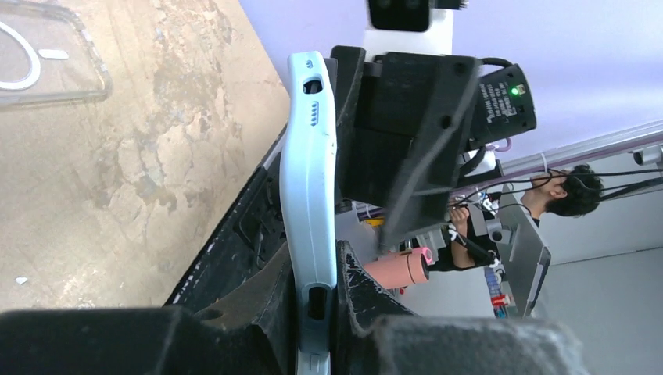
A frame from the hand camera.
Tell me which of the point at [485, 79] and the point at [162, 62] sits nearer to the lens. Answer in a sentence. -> The point at [485, 79] is closest.
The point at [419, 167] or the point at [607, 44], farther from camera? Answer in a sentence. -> That would be the point at [607, 44].
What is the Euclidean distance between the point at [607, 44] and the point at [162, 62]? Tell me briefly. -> Around 68.2 cm, point to point.
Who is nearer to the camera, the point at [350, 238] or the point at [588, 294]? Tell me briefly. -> The point at [350, 238], it seems.
